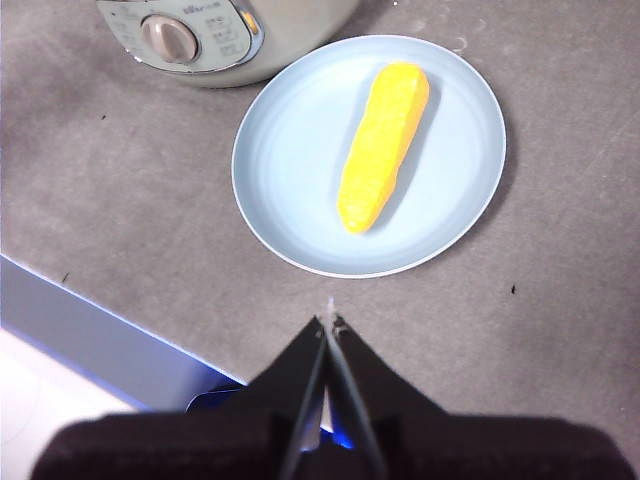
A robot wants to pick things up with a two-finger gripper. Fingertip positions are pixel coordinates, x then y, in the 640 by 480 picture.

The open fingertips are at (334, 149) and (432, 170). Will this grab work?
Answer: Yes

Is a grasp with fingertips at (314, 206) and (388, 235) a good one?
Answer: No

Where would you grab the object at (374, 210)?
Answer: [[345, 151], [419, 169]]

